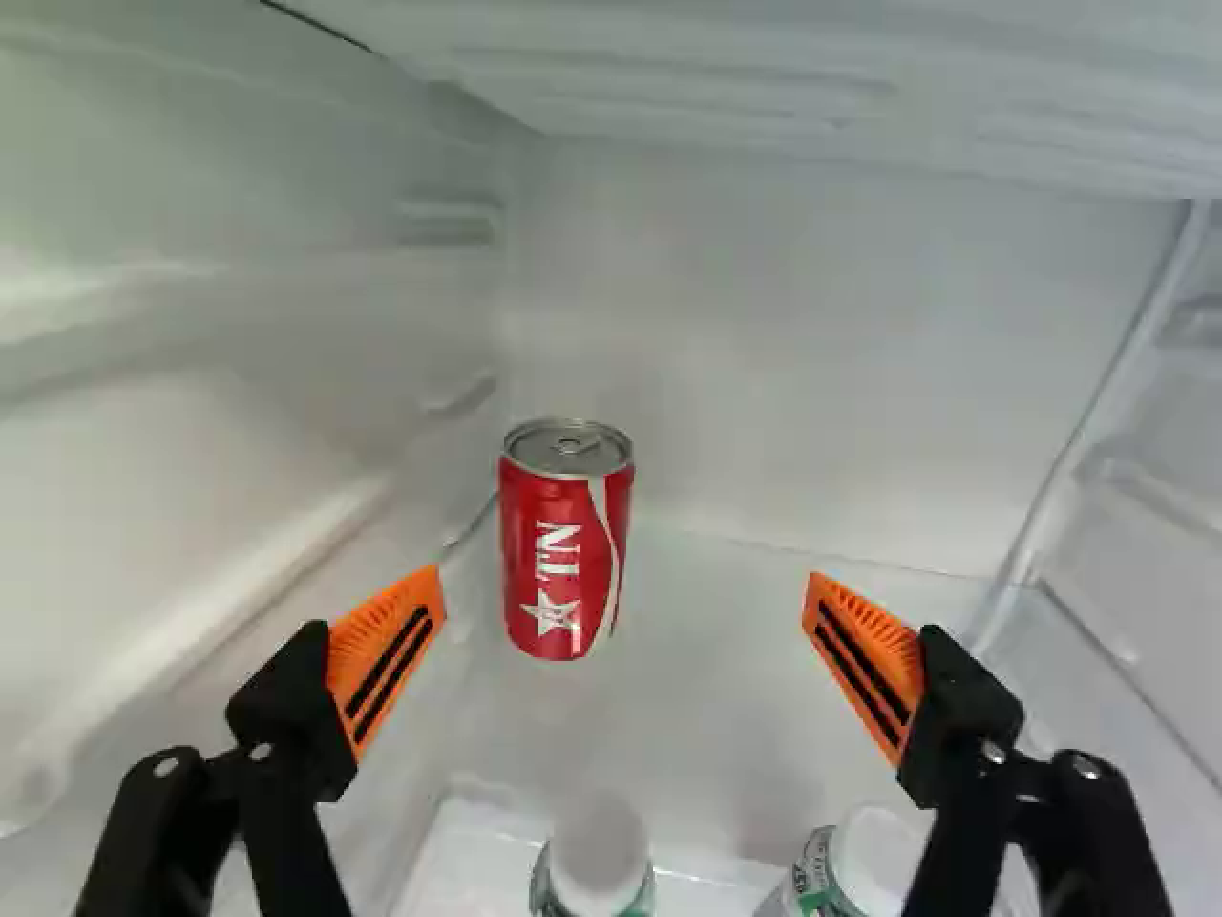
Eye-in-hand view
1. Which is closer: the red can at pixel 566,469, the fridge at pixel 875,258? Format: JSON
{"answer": "red can"}
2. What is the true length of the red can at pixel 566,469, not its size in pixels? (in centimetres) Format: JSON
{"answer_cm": 11.0}
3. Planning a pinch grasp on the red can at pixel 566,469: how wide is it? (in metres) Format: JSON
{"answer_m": 0.051}
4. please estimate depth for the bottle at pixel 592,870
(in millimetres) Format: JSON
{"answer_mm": 176}
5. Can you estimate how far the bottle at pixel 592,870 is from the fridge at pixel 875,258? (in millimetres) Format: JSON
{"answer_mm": 324}
